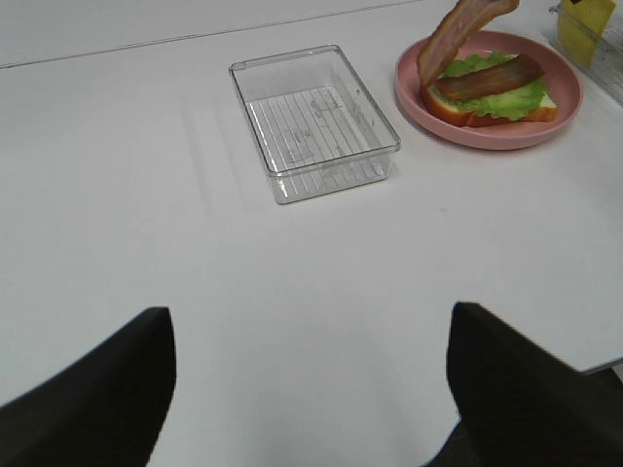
gripper pushed 30 cm where it points... still short of the plate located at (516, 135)? Yes
Measure the sideways offset of the plate from the jaws. In cm, please. Reply in plain English. To line the gripper up with the plate, it needs to move 21.9 cm to the right.
